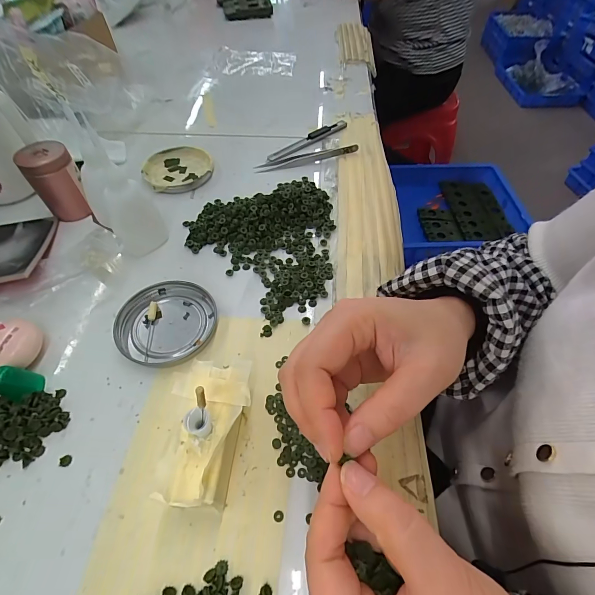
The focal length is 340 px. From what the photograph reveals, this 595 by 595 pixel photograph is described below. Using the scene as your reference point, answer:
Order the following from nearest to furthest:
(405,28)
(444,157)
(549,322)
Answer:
(549,322) < (405,28) < (444,157)

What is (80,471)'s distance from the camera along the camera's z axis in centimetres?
21.6

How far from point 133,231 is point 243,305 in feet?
0.395

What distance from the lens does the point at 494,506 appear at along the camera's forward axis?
0.835 feet

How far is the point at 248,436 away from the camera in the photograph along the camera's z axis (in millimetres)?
228

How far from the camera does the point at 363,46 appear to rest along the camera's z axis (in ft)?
2.222

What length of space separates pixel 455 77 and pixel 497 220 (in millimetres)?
483

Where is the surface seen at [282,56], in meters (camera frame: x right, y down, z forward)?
(-0.026, -0.421, 0.610)

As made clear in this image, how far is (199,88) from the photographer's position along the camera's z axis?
579 millimetres

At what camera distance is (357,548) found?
156 millimetres

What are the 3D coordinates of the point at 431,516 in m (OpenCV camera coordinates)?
(0.081, 0.133, 0.200)

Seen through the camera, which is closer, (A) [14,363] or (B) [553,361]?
(B) [553,361]

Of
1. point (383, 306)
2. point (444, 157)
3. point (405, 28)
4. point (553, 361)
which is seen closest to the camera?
point (383, 306)

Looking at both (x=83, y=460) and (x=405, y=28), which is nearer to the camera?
(x=83, y=460)

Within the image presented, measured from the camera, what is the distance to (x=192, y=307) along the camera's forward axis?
293mm

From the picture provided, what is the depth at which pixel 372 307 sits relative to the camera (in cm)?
18.4

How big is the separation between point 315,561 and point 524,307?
238mm

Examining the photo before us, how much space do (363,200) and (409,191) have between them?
82.3 cm

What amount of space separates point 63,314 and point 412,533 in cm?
29.9

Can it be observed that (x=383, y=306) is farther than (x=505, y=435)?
No

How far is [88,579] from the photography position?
0.183m

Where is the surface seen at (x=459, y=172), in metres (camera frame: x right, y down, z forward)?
(0.530, -0.405, 1.119)

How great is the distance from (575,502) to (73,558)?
0.278 m
